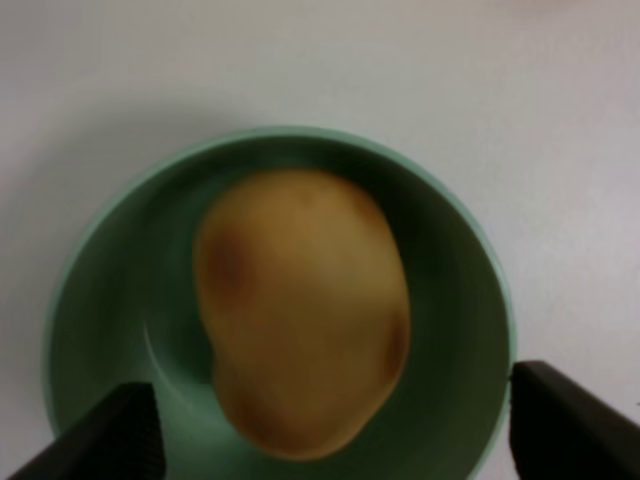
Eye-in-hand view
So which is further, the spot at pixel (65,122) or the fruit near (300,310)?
Looks like the spot at pixel (65,122).
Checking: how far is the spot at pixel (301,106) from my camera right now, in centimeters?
20.0 centimeters, roughly.
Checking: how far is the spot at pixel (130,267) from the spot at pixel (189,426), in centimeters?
5.5 centimeters
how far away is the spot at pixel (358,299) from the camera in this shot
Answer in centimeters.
It's roughly 15.3 centimeters from the lens.
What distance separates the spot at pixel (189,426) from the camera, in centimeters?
Somewhere near 19.5 centimeters.
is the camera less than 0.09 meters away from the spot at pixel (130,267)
Nope.
